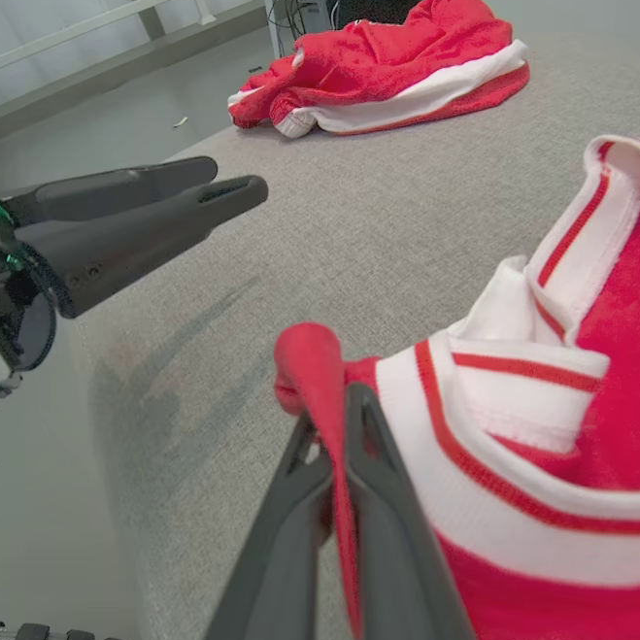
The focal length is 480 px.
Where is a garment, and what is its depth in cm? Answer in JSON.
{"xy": [377, 75], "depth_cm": 29.4}
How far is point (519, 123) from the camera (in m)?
0.28
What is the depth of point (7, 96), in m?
2.06
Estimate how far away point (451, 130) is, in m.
0.29
